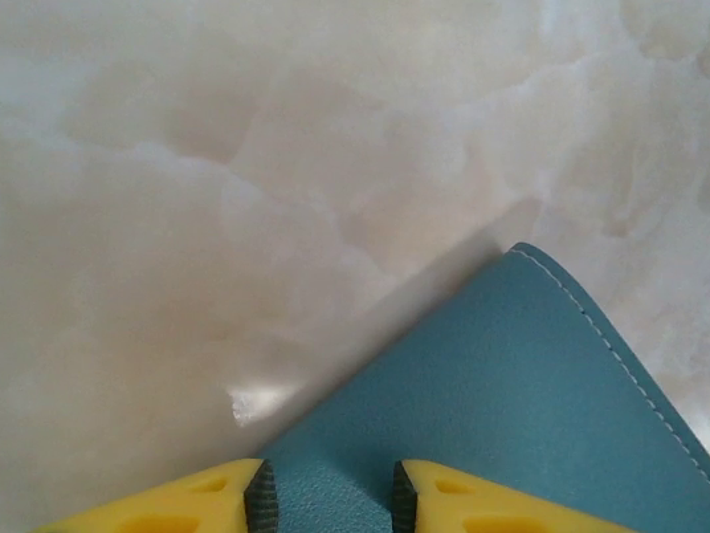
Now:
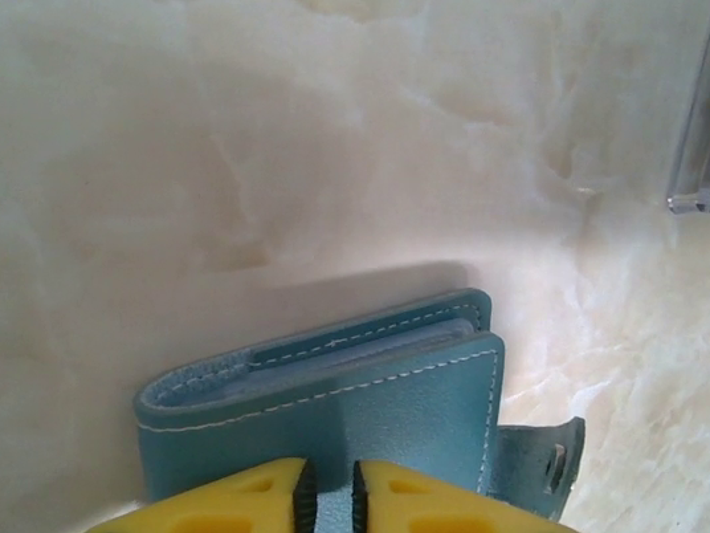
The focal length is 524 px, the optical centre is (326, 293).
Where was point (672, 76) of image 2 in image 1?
out of view
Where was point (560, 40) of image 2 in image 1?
out of view
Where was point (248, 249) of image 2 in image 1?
[621, 225]
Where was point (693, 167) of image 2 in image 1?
out of view
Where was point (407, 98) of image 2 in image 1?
out of view
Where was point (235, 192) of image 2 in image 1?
[629, 185]
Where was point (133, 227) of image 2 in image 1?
[584, 197]
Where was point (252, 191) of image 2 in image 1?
[636, 186]
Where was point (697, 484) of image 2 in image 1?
out of view
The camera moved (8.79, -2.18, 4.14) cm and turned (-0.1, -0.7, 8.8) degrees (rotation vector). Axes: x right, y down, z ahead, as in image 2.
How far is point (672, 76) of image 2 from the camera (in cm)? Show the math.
Match in image 1: out of view, so can't triangulate
Depth by eye ≈ 14.5 cm
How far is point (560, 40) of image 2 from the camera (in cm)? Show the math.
Match in image 1: out of view, so can't triangulate
Depth by eye ≈ 11.8 cm
